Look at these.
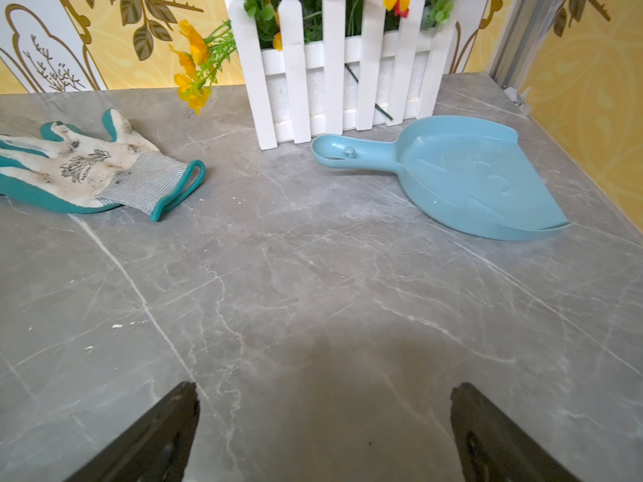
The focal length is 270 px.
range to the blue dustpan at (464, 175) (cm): 25.4
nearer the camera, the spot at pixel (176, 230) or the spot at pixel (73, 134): spot at pixel (176, 230)
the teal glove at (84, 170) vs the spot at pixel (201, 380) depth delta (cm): 9.5
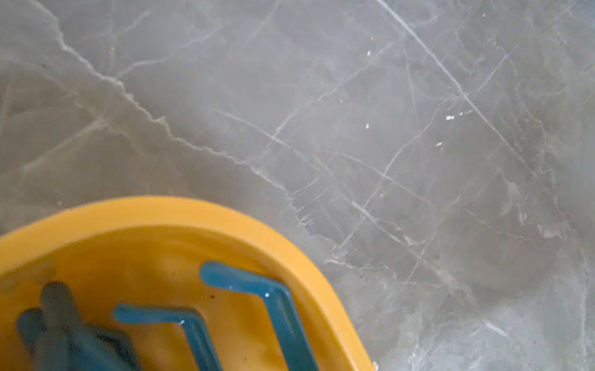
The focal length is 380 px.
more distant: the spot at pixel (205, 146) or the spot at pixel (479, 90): spot at pixel (479, 90)
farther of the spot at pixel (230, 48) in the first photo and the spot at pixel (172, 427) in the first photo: spot at pixel (230, 48) in the first photo
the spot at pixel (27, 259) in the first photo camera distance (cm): 21.1
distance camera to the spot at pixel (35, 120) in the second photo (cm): 12.9
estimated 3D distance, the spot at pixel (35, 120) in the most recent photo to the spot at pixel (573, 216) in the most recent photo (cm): 30.8
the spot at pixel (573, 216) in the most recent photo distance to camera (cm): 25.8
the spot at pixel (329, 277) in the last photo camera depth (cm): 16.8
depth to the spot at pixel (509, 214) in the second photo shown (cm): 22.8
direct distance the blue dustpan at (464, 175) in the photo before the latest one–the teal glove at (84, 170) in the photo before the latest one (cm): 35.5
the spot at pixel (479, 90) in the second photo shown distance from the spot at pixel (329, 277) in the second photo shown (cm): 14.4
